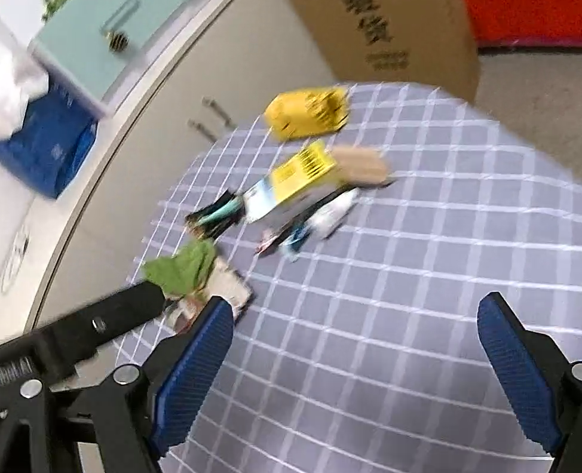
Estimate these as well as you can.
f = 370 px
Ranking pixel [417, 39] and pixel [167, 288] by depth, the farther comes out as pixel [417, 39].
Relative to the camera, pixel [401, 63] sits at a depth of 104.7cm.
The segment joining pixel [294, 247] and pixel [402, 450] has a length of 22.1cm.
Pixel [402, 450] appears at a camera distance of 24.0cm.
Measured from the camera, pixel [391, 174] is 35.8cm away.
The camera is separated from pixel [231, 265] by 42.7cm.
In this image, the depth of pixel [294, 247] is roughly 37.8cm.
